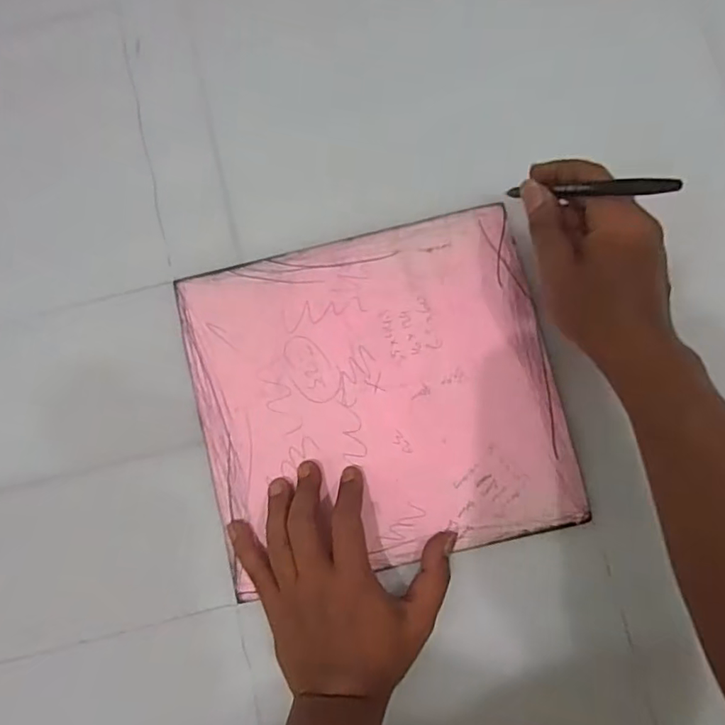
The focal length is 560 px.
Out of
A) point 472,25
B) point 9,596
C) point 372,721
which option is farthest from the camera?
point 472,25

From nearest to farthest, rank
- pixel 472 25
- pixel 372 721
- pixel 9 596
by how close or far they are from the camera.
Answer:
pixel 372 721 < pixel 9 596 < pixel 472 25

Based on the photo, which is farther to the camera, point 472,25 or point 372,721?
point 472,25

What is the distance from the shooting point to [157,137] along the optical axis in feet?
1.456

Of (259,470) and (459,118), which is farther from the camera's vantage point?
(459,118)

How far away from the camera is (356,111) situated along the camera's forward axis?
44.7 centimetres

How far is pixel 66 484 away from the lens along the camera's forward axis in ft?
1.355

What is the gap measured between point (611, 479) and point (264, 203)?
12.88 inches

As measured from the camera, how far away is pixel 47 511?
41.0 centimetres

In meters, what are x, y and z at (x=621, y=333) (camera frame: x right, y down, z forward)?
(0.152, -0.017, 0.328)

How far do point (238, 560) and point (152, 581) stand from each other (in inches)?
2.52

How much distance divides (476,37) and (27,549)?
0.520 meters

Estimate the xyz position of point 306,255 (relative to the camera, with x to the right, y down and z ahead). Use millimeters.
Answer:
(-42, -81, 422)

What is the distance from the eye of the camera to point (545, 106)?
443mm

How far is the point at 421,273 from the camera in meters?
0.415

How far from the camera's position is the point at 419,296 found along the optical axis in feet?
1.355

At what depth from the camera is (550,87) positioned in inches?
17.41

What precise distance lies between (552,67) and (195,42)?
0.945 feet

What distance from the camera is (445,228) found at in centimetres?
41.9

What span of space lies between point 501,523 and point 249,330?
0.230m

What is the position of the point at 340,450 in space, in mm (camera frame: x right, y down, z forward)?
(-16, 63, 404)

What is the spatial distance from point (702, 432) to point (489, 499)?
14.6 cm
